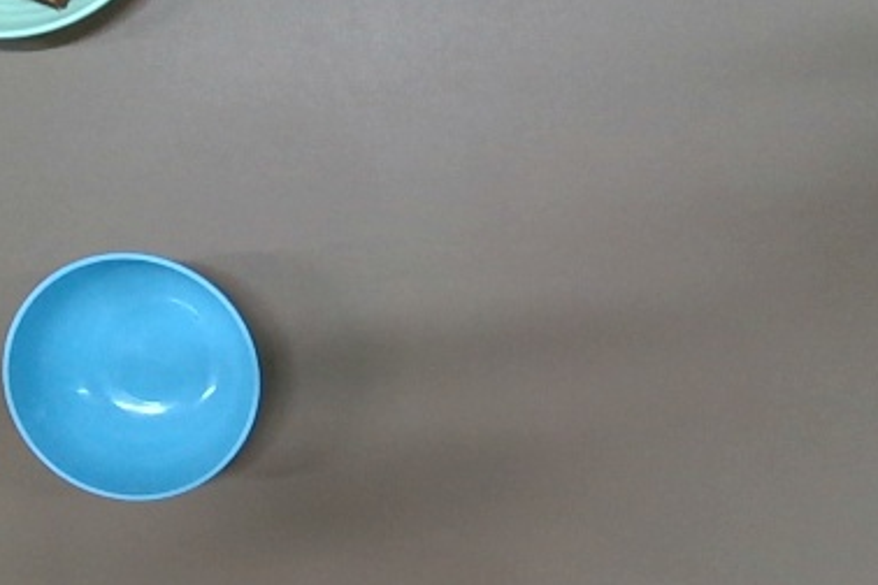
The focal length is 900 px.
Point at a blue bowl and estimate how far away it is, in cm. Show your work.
Position in the image: (131, 358)
Endpoints: (3, 377), (258, 377)
Size in pixels = 258 - 3 = 255 px
Real size: about 13.3 cm
Distance from the camera = focal length * real size / size in pixels = 900 * 13.3 / 255 = 46.9 cm
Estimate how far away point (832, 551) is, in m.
0.550
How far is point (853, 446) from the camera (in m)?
0.536
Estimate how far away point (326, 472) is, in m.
0.538
